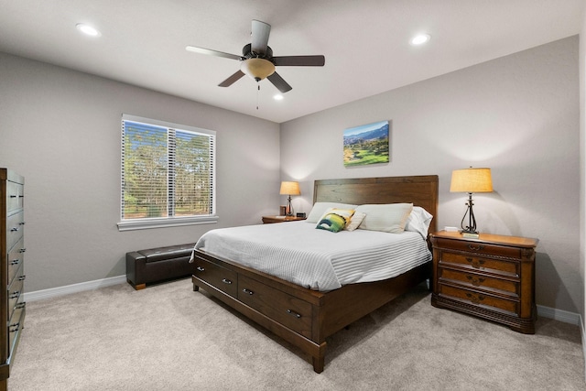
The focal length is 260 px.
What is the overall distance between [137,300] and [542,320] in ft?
13.3

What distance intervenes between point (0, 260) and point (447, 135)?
13.4 feet

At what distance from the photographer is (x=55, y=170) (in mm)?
3025

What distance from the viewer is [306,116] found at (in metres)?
4.95

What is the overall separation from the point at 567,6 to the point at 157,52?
3623mm

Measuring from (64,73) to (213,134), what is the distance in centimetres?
194

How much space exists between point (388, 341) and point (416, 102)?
9.54 ft

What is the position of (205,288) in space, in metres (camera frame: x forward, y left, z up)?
(2.91, 0.97, -1.04)

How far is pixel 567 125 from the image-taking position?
2451 mm

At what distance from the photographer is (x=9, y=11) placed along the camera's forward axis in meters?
2.12

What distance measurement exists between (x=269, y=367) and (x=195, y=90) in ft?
11.6

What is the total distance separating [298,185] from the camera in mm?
4906

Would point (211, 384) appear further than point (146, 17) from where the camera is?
No

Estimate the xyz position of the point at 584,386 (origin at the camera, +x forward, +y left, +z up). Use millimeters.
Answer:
(1605, -1782, -1169)

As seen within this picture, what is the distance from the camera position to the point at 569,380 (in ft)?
5.40

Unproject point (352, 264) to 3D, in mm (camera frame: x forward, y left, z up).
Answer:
(2029, -463, -530)

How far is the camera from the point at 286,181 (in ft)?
17.2

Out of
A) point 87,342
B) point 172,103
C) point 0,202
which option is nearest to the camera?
point 0,202

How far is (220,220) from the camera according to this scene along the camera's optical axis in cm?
453

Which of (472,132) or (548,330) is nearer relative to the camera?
(548,330)

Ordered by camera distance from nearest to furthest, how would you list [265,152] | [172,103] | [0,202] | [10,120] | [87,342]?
[0,202]
[87,342]
[10,120]
[172,103]
[265,152]

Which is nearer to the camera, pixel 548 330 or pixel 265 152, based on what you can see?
pixel 548 330

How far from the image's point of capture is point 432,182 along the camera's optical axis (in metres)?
3.31
